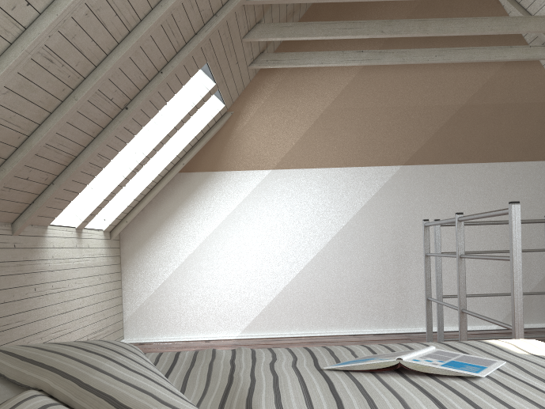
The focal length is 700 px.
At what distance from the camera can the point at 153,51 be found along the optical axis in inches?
121

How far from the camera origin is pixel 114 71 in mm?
2782

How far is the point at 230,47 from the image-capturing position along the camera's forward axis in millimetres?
3970

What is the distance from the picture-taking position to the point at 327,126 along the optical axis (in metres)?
5.20

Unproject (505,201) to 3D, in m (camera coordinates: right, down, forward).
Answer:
(1.81, -0.02, 5.35)

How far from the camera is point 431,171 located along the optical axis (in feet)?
17.6

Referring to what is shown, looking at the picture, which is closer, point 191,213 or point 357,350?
point 357,350

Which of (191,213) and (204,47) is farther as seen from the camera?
(191,213)

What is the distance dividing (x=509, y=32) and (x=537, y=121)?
4.49 ft

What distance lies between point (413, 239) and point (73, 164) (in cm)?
290

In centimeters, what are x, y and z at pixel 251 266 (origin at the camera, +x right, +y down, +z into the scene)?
(-16, 48, 536)

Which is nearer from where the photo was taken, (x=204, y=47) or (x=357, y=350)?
(x=357, y=350)

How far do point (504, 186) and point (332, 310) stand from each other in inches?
64.8

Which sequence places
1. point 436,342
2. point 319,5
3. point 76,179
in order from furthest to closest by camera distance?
point 319,5 > point 76,179 > point 436,342

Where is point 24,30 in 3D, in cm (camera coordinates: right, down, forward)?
(-73, -51, 212)

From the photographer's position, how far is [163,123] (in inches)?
169

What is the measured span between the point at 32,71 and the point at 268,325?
3359mm

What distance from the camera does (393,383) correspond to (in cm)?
110

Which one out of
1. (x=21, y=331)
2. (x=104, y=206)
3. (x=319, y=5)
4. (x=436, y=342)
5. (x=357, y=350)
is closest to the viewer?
(x=357, y=350)

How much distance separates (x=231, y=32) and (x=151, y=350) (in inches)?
91.4

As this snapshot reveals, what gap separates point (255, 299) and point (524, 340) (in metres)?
3.81

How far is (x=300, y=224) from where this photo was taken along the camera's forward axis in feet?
17.6

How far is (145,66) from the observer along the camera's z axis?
10.3ft
